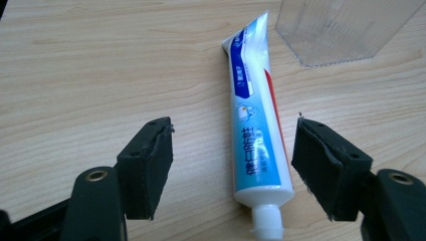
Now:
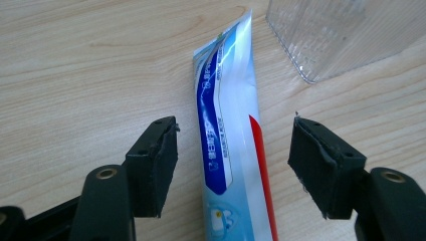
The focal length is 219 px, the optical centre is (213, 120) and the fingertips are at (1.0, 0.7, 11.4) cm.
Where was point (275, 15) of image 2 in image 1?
[281, 26]
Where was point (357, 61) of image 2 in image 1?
[339, 58]
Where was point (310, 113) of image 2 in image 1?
[306, 85]
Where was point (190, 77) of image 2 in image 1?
[220, 55]
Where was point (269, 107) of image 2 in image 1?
[277, 78]
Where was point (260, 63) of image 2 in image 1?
[270, 53]
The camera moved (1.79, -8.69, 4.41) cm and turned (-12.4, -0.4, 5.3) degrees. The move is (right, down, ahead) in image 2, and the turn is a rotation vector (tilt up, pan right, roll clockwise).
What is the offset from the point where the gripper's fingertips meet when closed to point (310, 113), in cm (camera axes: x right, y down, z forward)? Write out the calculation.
Same point in image 1: (306, 85)
Lens distortion: small
Corrected for the turn = (306, 85) rotated by (12.4, 0.4, -5.3) degrees = (308, 24)
Disparity in y = 24 − 113 = -89 px
Pixels from centre = 24 − 120 = -96 px
Depth = (focal length × move down − pixels from centre × move ahead) ÷ disparity = (219 × (-8.69) − (-96) × 4.41) ÷ (-89) = (-1903.11 − (-423.36)) ÷ (-89) = -1479.75 ÷ (-89) = 16.6 cm
Right of the camera ≈ 7.5 cm
Down from the camera ≈ -0.5 cm
Offset = (right, down, depth) − fingertips = (7.5, -0.5, 16.6) − (1.0, 0.7, 11.4) = (6.5, -1.2, 5.2) cm
Between the fingers? no
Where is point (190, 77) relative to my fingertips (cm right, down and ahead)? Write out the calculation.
Same point in image 1: (220, 55)
Lens distortion: small
Corrected for the turn = (220, 55) rotated by (12.4, 0.4, -5.3) degrees = (213, -1)
Disparity in y = -1 − 77 = -78 px
Pixels from centre = -1 − 120 = -121 px
Depth = (focal length × move down − pixels from centre × move ahead) ÷ disparity = (219 × (-8.69) − (-121) × 4.41) ÷ (-78) = (-1903.11 − (-533.61)) ÷ (-78) = -1369.5 ÷ (-78) = 17.6 cm
Right of the camera = (x − centre x) × depth ÷ focal length = (190 − 213) × 17.6 ÷ 219 = -1.8 cm
Down from the camera = (y − centre y) × depth ÷ focal length = (77 − 120) × 17.6 ÷ 219 = -3.5 cm
Offset = (right, down, depth) − fingertips = (-1.8, -3.5, 17.6) − (1.0, 0.7, 11.4) = (-2.8, -4.2, 6.2) cm
Between the fingers? no
